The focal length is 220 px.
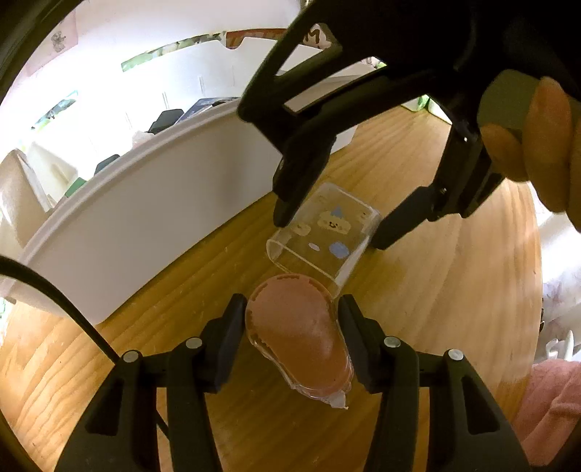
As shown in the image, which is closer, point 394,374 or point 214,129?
point 394,374

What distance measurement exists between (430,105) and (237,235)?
17.45 inches

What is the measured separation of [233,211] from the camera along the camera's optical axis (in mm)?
151

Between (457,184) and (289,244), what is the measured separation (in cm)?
9.8

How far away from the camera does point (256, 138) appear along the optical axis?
112 millimetres

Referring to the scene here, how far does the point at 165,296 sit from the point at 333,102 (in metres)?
0.141

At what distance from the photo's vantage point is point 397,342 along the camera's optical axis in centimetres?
7.3

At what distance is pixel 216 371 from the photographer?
0.064m

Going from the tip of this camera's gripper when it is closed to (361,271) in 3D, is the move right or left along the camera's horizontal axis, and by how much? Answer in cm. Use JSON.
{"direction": "right", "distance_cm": 4.8}

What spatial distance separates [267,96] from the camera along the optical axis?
0.203 feet

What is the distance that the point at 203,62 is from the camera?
8.68 inches

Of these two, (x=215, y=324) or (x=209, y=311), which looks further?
(x=209, y=311)

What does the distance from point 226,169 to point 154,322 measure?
104 millimetres

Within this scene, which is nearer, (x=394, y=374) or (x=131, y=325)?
(x=394, y=374)

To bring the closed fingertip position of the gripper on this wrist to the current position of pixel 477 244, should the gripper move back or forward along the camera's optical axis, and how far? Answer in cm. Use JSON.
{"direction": "forward", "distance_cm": 3.9}

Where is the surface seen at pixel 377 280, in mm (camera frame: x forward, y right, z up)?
(143, 59, -26)

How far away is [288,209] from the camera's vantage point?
4.26 inches

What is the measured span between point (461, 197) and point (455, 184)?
1.3cm

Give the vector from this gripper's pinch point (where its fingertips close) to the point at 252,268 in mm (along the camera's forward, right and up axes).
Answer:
(11, -24, 18)

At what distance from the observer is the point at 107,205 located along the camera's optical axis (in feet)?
0.222

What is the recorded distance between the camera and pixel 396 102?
6.0 cm

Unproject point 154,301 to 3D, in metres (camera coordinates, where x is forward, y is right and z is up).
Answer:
(0.123, -0.089, -0.038)

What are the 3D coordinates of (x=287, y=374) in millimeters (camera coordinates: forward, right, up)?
(95, -2, -64)

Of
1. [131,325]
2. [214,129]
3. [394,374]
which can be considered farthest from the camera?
[131,325]

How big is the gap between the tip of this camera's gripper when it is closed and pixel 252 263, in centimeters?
3.5

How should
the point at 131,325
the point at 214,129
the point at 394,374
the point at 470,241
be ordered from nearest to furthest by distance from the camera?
the point at 394,374 → the point at 214,129 → the point at 131,325 → the point at 470,241

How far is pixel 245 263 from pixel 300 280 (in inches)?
1.76
